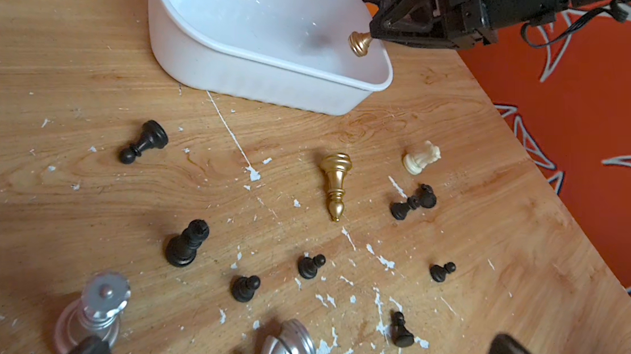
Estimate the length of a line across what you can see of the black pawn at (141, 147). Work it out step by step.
Actual size ≈ 3.3 cm
Edges: (126, 163), (161, 128)
Size in the image = sqrt((161 - 126)^2 + (163 - 128)^2) = 49 px
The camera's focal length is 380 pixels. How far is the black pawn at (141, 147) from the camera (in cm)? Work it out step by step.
Depth = focal length * actual size / size in the image = 380 * 3.3 / 49 = 25.6 cm
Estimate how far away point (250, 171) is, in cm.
31.8
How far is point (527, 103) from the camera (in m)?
0.720
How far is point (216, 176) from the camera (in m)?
0.297
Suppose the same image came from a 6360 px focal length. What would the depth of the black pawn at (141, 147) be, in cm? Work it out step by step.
Depth = focal length * actual size / size in the image = 6360 * 3.3 / 49 = 428.3 cm
